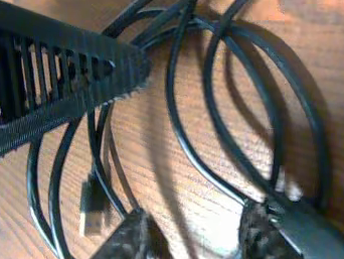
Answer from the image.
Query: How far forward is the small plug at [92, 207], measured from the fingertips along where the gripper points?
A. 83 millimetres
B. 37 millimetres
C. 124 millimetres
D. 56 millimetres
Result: A.
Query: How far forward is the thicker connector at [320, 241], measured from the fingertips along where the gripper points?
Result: 17 millimetres.
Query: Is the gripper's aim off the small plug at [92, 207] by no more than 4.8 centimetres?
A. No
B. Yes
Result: A.
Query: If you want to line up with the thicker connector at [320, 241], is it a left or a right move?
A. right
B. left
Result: A.
